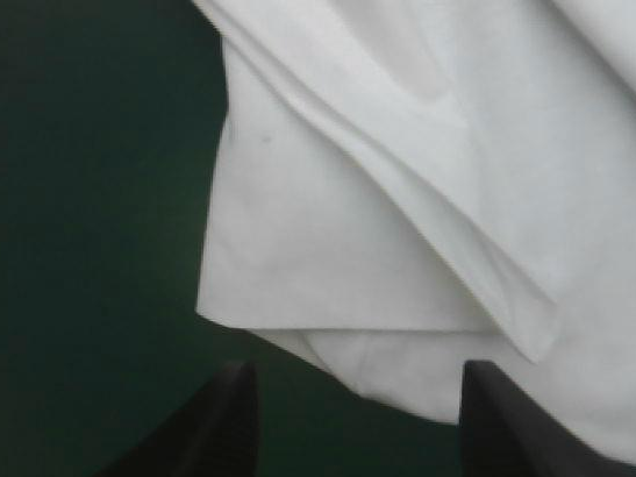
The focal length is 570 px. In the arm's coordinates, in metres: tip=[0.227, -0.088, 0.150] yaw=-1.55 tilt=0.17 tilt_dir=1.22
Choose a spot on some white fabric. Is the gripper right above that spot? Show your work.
White fabric: pixel (456, 180)
Where the gripper would land: (393, 289)
Offset right in the picture ≈ 0.019 m
Offset up in the picture ≈ 0.035 m
Picture right, in the arm's axes = (cos(yaw), sin(yaw)) = (cos(-1.55), sin(-1.55)) = (0.021, -1.000)
Picture up, in the arm's axes = (-sin(yaw), cos(yaw)) = (1.000, 0.021)
Move = offset right × picture right + offset up × picture up = 0.019 × (0.021, -1.000) + 0.035 × (1.000, 0.021) = (0.035, -0.018) m
Target = tip + move = (0.227, -0.088) + (0.035, -0.018) = (0.262, -0.106) m
Distance to move = √(0.035² + (-0.018)²) = 0.039 m
Lined up (within 0.02 m)? 0.039 ≥ 0.02, so no
